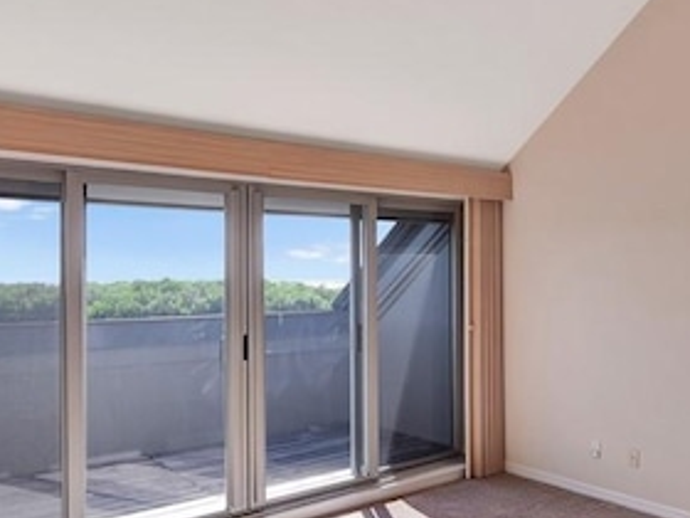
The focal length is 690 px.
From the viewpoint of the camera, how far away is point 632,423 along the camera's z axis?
4.03 meters

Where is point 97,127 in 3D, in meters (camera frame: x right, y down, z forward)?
(-1.12, -0.59, 3.39)

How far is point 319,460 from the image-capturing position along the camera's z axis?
4378 millimetres

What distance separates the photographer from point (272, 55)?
11.2 feet

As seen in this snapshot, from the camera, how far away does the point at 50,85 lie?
10.6ft

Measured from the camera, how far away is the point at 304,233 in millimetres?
4294

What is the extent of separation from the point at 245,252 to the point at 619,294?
7.48ft

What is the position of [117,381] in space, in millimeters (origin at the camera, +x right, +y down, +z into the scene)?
(-1159, 646, 3628)

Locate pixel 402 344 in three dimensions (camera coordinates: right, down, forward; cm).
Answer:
(43, 62, 483)

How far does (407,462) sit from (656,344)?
73.7 inches

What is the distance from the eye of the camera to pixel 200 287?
12.7ft

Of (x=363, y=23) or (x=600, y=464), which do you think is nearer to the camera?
(x=363, y=23)

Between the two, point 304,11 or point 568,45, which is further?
point 568,45

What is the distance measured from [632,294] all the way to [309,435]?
220 cm

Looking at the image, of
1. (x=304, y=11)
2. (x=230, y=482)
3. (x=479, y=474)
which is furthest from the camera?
(x=479, y=474)

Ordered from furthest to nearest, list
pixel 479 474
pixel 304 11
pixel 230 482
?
pixel 479 474 → pixel 230 482 → pixel 304 11

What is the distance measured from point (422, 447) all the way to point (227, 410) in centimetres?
165

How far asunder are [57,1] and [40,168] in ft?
2.91

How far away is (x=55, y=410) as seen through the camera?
11.2 ft

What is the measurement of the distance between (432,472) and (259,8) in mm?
3109

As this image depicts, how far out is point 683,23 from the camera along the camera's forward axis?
386 centimetres

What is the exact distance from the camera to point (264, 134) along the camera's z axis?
156 inches
